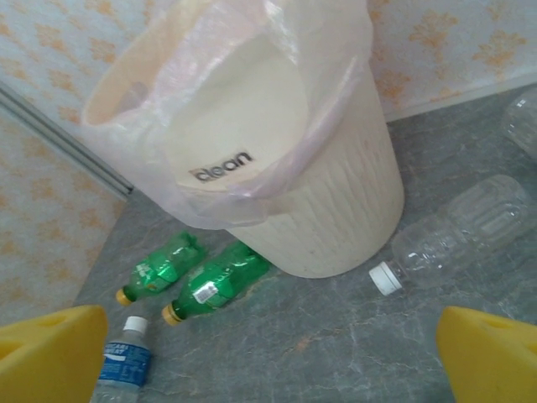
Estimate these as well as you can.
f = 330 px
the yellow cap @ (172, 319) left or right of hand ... left
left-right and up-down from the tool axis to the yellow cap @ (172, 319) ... left by 14 centimeters and down by 28 centimeters
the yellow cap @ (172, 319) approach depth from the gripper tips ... 27 centimeters
